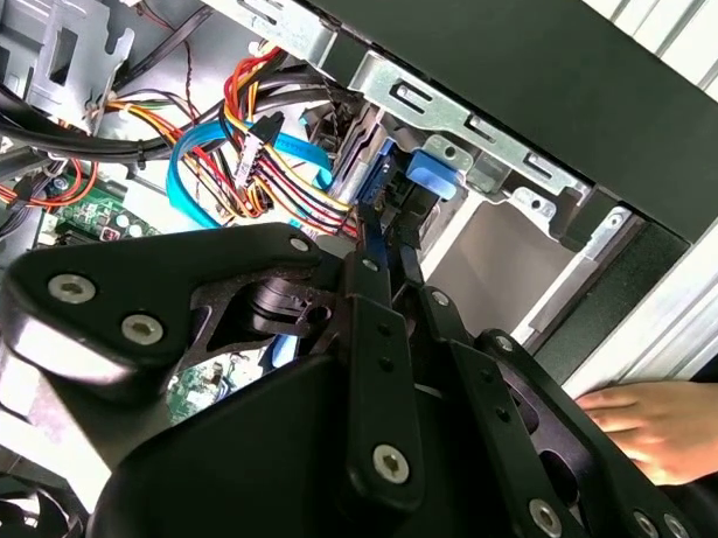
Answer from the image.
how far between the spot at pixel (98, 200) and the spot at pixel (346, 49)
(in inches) 9.5
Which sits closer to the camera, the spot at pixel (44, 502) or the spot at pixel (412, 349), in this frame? spot at pixel (412, 349)
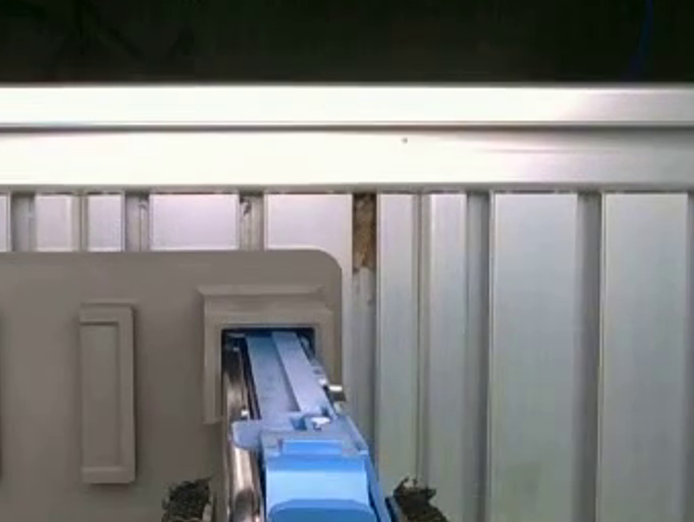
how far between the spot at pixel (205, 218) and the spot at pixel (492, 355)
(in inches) 4.4
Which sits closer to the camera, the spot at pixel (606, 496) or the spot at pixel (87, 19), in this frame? spot at pixel (606, 496)
